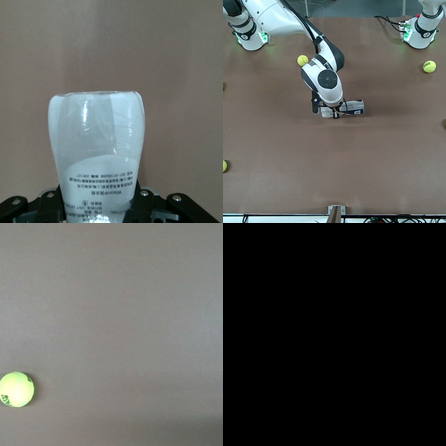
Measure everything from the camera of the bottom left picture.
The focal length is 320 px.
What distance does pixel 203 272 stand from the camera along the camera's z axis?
67.8 cm

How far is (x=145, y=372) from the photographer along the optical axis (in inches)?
25.82

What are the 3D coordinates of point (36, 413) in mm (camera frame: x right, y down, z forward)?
(-151, 158, 625)

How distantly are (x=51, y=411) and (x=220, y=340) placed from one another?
1.189ft

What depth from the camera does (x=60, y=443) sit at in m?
0.629

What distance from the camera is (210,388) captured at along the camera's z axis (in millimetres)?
672

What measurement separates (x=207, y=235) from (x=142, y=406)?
1.172ft

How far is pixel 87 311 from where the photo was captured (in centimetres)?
64.6

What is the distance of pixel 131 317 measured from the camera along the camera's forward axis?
25.84 inches

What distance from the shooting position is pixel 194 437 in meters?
0.664

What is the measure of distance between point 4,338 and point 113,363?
0.223 metres

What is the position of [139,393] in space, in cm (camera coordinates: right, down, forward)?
(5.5, 11.8, 65.3)

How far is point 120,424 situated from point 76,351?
17.2 centimetres

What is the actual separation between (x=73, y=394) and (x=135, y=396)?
0.125 m

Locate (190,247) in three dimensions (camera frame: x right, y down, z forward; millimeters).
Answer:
(149, -166, 676)

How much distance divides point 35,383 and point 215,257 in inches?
16.96

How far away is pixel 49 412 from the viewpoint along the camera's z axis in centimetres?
62.8

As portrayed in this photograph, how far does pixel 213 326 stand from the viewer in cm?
67.6
